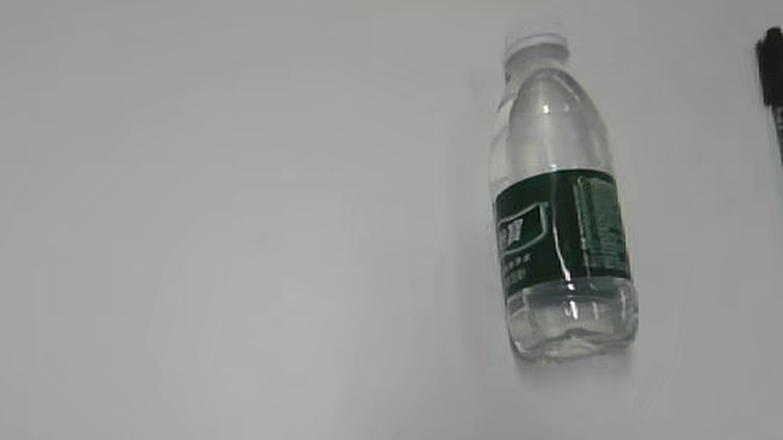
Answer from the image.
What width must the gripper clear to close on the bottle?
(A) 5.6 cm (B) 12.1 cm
(A)
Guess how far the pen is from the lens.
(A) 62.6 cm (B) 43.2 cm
(B)
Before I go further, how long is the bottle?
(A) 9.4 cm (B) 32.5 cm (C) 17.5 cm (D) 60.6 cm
(C)
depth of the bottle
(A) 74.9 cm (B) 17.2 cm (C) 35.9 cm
(C)
